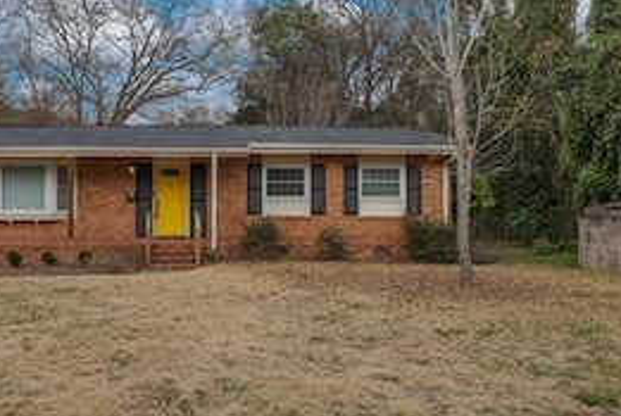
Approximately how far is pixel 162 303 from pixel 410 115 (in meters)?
20.7

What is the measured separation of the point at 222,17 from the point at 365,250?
56.4 ft

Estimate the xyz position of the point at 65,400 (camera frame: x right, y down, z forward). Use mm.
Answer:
(-1730, 1359, 4538)

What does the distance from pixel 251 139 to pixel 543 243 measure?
355 inches

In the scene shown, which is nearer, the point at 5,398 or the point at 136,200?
the point at 5,398

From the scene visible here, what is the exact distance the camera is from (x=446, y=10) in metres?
11.1

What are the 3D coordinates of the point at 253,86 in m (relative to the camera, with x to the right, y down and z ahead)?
(-2.62, -5.21, 29.13)

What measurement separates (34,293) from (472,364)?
246 inches

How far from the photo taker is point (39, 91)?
28219 millimetres

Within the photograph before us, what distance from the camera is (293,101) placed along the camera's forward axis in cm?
2799

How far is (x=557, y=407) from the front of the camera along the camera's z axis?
5194 mm

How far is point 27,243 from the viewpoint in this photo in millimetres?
13714

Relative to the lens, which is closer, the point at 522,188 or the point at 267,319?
the point at 267,319

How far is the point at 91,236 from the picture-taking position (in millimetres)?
14294

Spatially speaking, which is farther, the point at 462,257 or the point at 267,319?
the point at 462,257

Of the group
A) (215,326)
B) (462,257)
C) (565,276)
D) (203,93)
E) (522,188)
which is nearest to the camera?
(215,326)

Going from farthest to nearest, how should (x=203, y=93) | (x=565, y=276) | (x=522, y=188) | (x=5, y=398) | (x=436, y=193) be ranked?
1. (x=203, y=93)
2. (x=522, y=188)
3. (x=436, y=193)
4. (x=565, y=276)
5. (x=5, y=398)

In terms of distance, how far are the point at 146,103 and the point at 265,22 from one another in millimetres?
6128

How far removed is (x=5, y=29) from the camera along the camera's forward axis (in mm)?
26025

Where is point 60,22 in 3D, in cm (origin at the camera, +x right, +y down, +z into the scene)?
(-1058, -787, 2710)

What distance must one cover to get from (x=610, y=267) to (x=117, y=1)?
2116cm

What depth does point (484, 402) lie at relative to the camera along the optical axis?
516 centimetres

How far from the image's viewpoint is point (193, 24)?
2871cm
